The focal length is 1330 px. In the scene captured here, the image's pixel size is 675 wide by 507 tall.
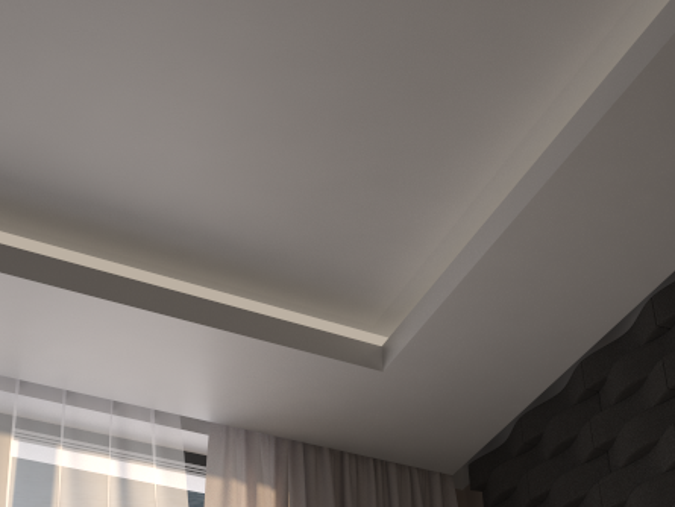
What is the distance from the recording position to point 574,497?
13.1 feet

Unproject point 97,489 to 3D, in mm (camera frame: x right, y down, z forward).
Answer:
(-720, 712, 4060)

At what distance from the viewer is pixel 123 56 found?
3170 mm

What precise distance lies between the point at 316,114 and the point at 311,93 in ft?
0.27

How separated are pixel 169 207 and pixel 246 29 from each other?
739 mm

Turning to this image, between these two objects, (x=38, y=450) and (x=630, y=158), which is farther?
(x=38, y=450)

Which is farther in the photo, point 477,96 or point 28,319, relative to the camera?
point 28,319

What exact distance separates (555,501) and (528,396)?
374mm

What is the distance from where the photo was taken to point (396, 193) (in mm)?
3649

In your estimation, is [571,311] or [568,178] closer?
[568,178]

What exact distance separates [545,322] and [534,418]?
0.54m

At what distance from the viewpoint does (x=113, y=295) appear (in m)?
3.74

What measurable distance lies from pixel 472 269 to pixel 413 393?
74cm

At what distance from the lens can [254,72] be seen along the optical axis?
3.22 meters

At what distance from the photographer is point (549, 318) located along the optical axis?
153 inches

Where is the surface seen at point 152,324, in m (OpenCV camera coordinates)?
(-0.53, 0.20, 3.84)

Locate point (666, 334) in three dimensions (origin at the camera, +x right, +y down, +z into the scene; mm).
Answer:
(935, 231, 3741)

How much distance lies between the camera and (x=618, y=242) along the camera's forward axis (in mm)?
3551

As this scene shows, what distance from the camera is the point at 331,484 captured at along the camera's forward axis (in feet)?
14.7

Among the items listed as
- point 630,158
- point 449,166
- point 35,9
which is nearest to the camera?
point 35,9

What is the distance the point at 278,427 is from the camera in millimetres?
4416

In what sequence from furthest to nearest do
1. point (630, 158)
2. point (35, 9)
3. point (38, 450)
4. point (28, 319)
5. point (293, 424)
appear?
point (293, 424) > point (38, 450) > point (28, 319) > point (630, 158) > point (35, 9)

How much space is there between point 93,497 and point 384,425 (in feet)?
3.23
